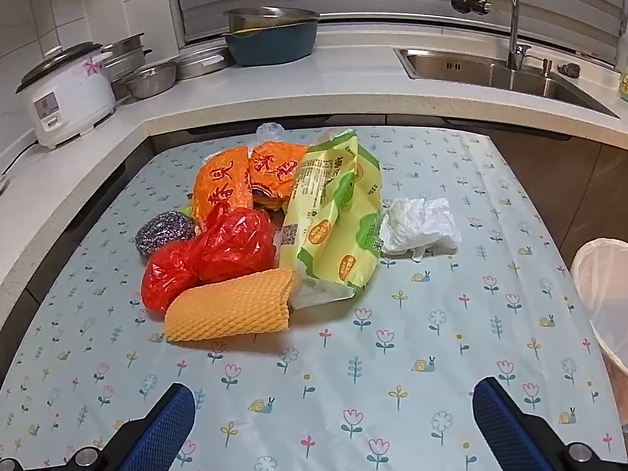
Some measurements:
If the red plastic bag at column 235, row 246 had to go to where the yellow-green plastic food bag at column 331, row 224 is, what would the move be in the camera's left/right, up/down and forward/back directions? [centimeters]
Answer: 8.7 to the right, 1.4 up, 3.5 back
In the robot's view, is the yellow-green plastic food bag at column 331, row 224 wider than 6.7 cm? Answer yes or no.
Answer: yes
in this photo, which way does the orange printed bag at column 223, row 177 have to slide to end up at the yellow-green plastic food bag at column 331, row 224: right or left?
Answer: right
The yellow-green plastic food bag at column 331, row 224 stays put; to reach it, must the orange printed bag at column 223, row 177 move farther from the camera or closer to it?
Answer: closer
